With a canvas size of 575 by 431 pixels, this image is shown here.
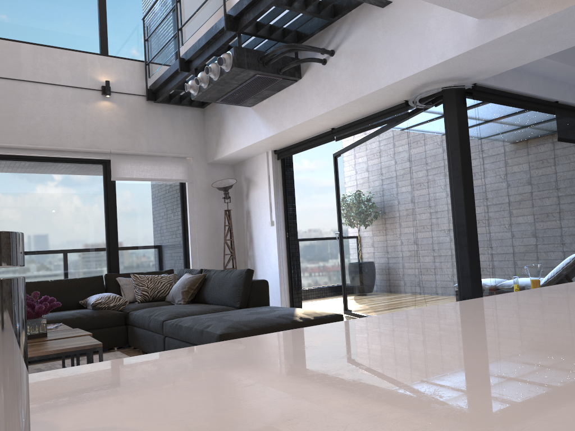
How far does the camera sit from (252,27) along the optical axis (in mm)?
4502

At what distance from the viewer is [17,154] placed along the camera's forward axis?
5395 millimetres

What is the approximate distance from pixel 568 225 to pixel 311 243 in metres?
4.66

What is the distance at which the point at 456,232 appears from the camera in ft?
13.1

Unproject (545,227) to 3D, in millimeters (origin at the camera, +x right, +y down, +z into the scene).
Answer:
(2370, 41, 4574)

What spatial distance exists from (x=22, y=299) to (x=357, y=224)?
222 inches

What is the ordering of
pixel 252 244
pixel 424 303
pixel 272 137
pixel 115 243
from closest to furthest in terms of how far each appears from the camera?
pixel 424 303 < pixel 272 137 < pixel 115 243 < pixel 252 244

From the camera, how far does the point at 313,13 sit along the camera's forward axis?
4186 mm

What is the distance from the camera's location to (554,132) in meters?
4.80

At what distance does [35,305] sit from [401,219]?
324cm

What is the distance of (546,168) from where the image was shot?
4670mm

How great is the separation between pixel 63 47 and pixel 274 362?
6.28 meters

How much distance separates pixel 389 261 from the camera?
512cm

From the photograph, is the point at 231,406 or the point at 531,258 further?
the point at 531,258

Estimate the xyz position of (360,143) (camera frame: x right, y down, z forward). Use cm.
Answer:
(82, -90, 564)

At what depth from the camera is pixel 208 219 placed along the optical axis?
21.6 ft

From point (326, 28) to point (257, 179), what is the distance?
91.3 inches

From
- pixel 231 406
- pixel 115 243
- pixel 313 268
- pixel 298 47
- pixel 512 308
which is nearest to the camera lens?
pixel 231 406

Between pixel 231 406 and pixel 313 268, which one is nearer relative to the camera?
pixel 231 406

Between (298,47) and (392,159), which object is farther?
(392,159)

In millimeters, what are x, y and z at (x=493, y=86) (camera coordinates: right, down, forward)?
(1670, -1113, 4041)

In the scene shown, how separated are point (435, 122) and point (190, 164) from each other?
338cm

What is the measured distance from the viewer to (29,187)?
5.50 metres
